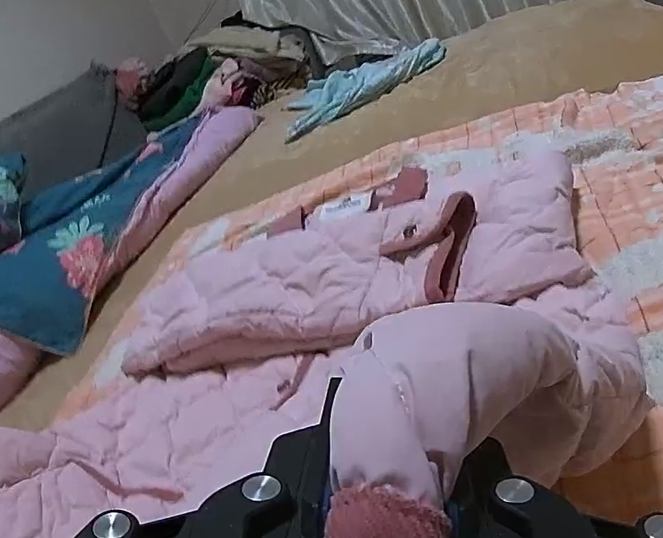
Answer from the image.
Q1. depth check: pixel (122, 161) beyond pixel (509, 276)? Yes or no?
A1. yes

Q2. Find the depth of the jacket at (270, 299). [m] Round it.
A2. 0.46

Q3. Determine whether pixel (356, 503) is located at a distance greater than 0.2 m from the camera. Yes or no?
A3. no

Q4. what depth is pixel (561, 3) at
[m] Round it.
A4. 1.38

